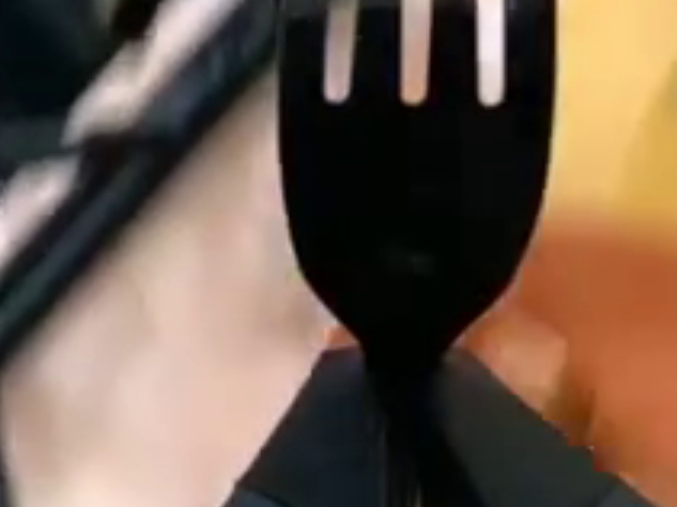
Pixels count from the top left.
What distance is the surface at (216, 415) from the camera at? It's roughly 21 inches from the lens.
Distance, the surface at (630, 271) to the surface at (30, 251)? approx 20 inches
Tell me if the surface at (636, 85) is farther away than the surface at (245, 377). No.
